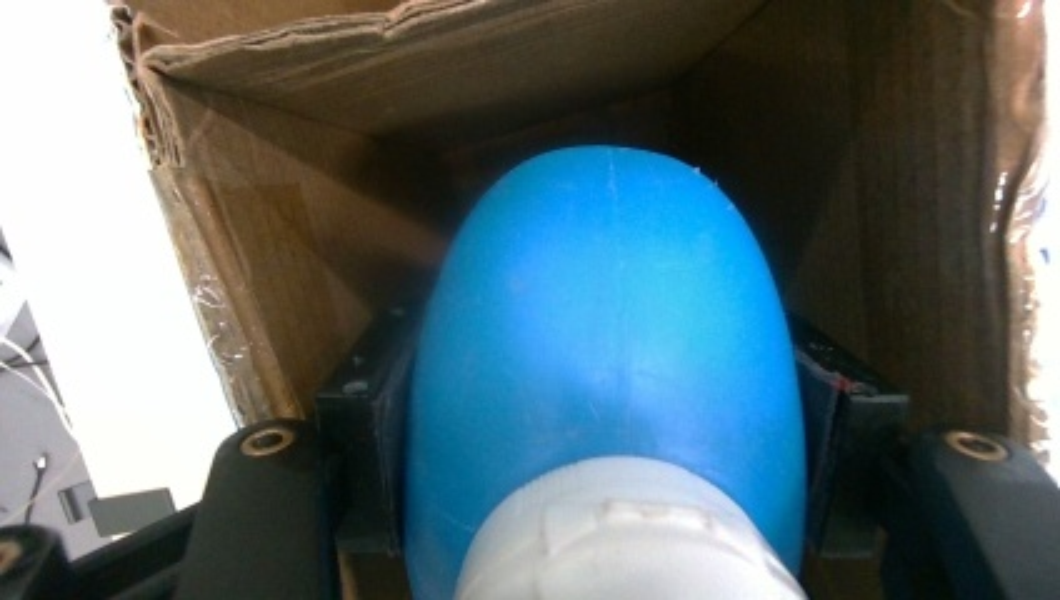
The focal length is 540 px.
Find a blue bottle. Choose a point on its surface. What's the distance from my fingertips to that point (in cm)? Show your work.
Where the fingertips would meet: at (576, 337), depth: about 11.4 cm
Blue bottle: at (606, 343), depth: about 7.0 cm
Forward = object depth - fingertip depth = 7.0 - 11.4 = -4.4 cm
Right of the fingertips: about 0.0 cm
Down from the fingertips: about -0.2 cm
Total distance = sqrt(forward^2 + right^2 + down^2) = sqrt((-4.4)^2 + 0.0^2 + (-0.2)^2) = 4.4 cm
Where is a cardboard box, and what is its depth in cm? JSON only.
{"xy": [856, 168], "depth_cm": 9.1}
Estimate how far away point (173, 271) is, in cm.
25.6
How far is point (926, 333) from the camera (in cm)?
8.0
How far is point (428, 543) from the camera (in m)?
0.073
